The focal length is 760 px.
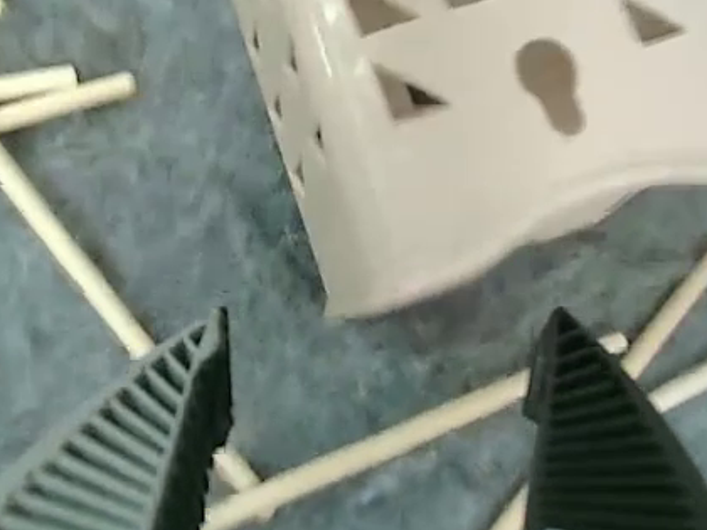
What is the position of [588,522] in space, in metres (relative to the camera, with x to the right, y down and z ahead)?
(0.026, 0.029, 0.088)

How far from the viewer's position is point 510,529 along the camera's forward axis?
19.4cm

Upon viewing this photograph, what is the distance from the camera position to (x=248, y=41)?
0.648 feet

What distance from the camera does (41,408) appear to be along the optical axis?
18.0 cm

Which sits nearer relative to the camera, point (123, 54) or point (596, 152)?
point (596, 152)

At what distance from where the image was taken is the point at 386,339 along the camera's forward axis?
0.197m

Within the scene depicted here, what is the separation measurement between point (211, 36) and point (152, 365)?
117 millimetres

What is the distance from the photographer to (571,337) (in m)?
0.125

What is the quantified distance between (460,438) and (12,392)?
0.110 meters

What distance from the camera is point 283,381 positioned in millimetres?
191

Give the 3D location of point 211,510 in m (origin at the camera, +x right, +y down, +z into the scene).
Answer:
(-0.034, 0.058, 0.182)

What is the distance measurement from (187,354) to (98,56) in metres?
0.110

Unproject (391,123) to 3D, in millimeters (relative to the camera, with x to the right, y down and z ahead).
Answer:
(7, -25, 136)

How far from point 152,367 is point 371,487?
91 mm

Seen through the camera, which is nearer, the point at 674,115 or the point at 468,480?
the point at 674,115

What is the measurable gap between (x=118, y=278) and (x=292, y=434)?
5.8 cm

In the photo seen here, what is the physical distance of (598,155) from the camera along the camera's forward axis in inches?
5.45

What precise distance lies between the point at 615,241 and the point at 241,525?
12.4 centimetres

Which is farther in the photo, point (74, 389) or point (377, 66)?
point (74, 389)

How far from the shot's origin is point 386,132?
136 mm

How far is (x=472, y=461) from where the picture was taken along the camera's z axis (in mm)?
196
